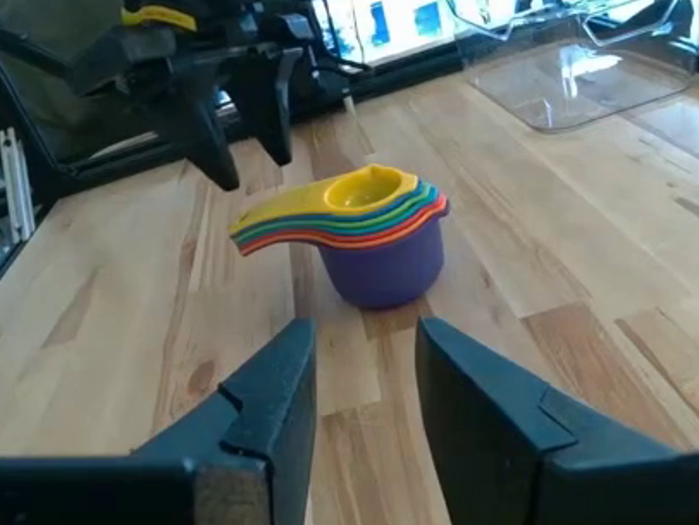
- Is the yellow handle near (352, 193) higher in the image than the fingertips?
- Yes.
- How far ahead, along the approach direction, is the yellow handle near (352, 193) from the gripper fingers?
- About 262mm.
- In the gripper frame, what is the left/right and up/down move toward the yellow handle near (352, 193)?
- Right by 11mm, down by 43mm.
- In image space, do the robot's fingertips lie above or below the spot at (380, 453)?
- Above.
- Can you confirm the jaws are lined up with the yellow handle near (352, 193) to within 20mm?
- No.
